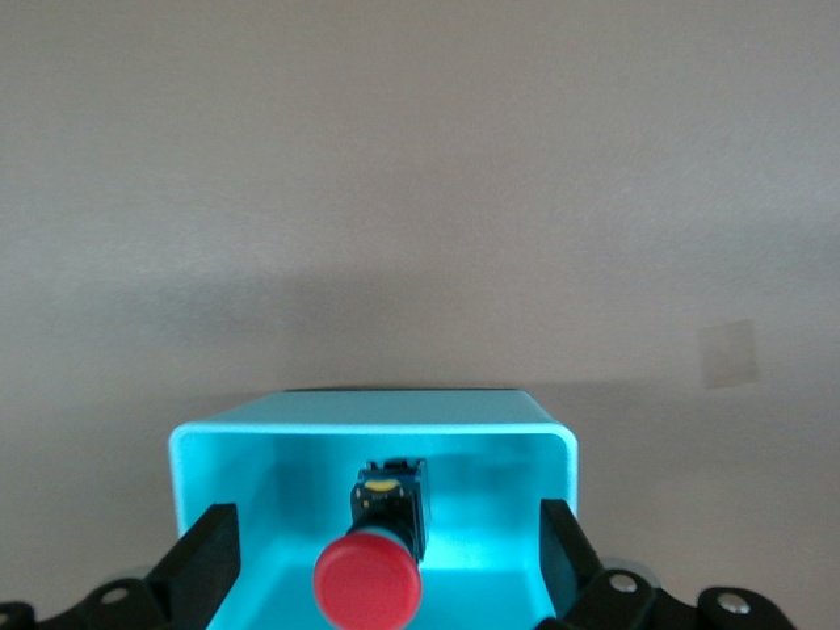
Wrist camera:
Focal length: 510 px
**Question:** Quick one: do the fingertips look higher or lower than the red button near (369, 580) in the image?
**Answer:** higher

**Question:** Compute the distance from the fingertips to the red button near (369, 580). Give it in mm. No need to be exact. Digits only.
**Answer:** 28

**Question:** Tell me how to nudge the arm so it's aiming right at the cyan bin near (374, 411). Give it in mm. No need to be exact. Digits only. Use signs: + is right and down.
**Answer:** [-9, -24]

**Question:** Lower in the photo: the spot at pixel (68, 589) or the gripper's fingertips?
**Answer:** the spot at pixel (68, 589)

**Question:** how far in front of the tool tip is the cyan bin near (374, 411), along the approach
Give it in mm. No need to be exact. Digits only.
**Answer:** 35

